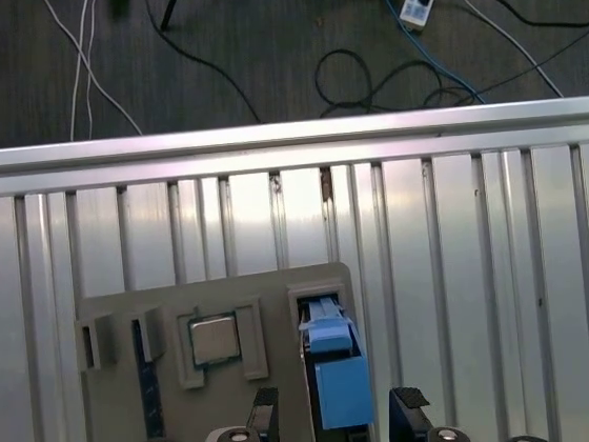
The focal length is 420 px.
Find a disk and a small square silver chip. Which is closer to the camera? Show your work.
Disk: pixel (338, 382), depth ≈ 16.4 cm
Small square silver chip: pixel (215, 340), depth ≈ 30.5 cm
Comparison: 16.4 < 30.5
Answer: disk
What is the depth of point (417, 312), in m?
0.327
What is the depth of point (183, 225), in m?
0.325
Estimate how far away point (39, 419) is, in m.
0.321
